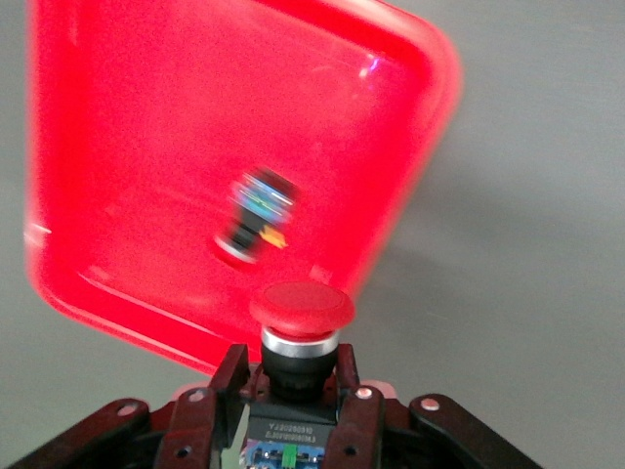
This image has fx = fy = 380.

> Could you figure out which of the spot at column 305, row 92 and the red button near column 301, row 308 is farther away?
the spot at column 305, row 92
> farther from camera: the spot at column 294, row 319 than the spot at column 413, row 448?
yes
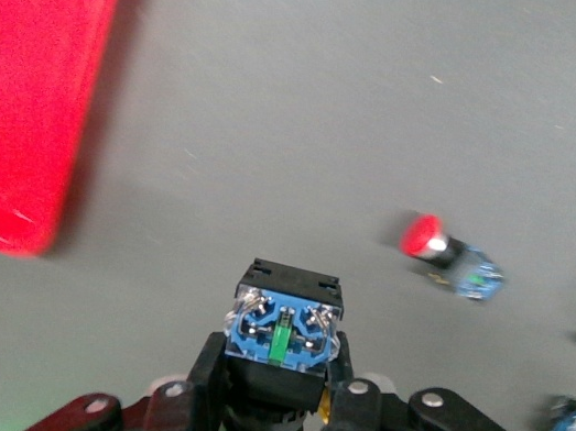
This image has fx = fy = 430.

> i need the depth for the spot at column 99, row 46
~34.5 centimetres
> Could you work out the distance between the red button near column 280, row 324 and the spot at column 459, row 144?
~26.0 centimetres
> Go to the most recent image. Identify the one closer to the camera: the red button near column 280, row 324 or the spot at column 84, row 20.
the red button near column 280, row 324
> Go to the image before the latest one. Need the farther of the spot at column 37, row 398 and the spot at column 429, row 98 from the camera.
the spot at column 37, row 398
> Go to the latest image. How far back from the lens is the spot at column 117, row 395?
~43.5 centimetres
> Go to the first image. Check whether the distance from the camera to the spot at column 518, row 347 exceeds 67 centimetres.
no
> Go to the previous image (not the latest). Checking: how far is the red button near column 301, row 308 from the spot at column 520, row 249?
~22.1 centimetres
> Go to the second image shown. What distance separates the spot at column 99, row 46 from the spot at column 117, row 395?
~33.0 centimetres
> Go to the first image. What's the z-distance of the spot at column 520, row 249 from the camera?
~28.8 centimetres
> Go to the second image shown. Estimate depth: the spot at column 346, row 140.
~34.6 centimetres
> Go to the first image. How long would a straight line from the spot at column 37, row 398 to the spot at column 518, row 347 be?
~55.2 centimetres
